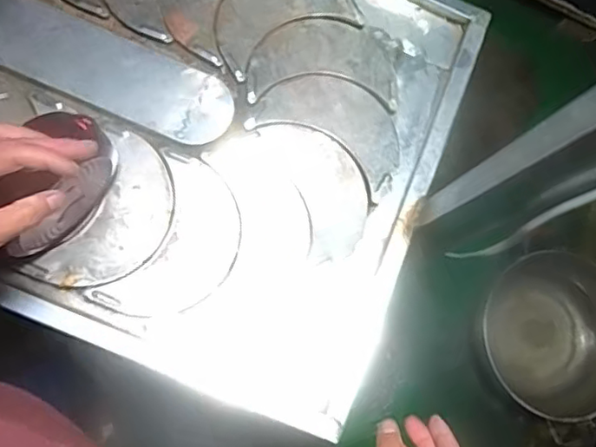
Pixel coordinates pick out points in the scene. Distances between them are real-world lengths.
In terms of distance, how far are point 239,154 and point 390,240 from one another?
0.197 metres

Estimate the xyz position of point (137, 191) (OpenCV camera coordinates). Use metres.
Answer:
(-0.172, -0.035, 0.655)

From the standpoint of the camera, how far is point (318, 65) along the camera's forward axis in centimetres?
70.5

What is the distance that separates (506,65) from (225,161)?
112.3 centimetres

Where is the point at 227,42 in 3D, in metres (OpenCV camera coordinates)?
(-0.082, -0.213, 0.697)

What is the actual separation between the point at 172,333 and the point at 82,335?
0.282 ft

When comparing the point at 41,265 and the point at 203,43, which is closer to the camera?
the point at 41,265

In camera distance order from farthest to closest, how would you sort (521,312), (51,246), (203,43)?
1. (521,312)
2. (203,43)
3. (51,246)

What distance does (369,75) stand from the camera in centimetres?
70.5

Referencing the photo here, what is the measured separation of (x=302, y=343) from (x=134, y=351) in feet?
0.558

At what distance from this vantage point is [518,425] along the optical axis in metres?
1.300

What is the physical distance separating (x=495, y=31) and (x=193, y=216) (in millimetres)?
1149

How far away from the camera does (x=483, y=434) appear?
4.345 ft

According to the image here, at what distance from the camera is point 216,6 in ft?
2.312

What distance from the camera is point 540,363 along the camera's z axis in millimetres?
1218

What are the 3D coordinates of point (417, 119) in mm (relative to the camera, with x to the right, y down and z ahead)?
(147, -128, 713)

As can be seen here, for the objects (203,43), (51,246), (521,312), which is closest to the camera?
(51,246)

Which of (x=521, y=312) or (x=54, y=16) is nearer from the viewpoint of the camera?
(x=54, y=16)

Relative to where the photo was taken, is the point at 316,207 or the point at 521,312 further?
the point at 521,312

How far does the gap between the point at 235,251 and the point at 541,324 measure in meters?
0.856

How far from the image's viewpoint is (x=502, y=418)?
1.311m

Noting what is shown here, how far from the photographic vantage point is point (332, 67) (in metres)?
0.707

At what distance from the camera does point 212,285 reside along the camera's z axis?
0.650 metres
